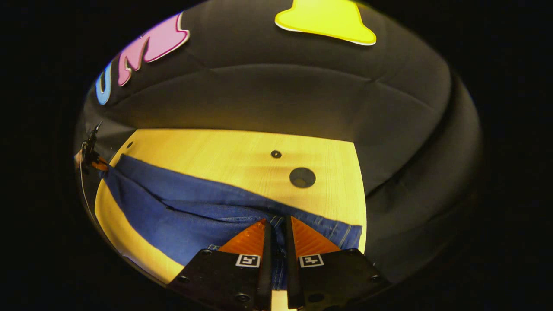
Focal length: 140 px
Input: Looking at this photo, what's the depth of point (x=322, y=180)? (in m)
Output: 0.262 m.
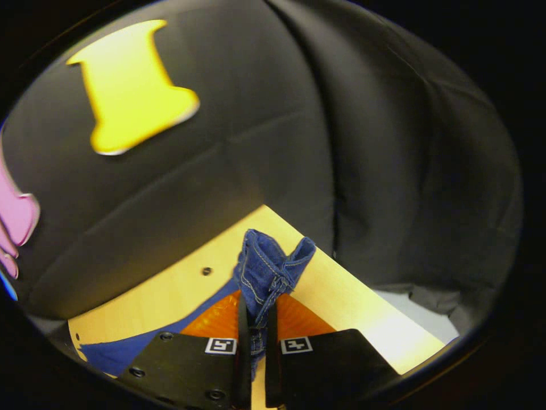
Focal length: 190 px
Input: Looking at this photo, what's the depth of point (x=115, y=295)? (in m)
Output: 0.306 m.
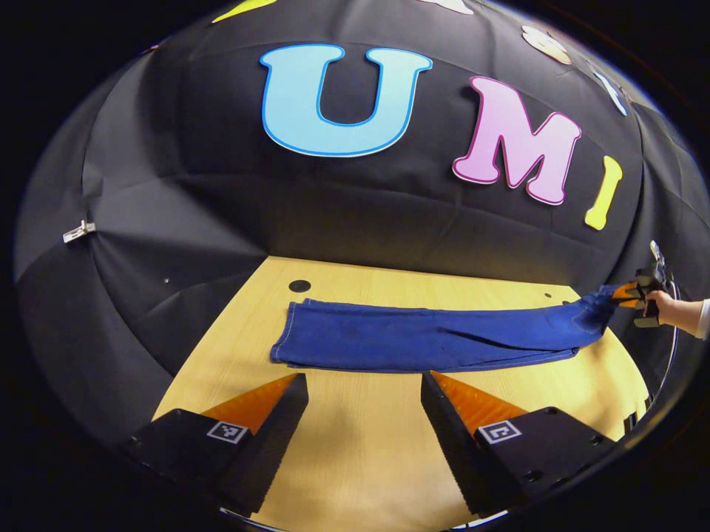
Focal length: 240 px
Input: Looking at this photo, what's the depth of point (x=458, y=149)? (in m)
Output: 0.356 m.
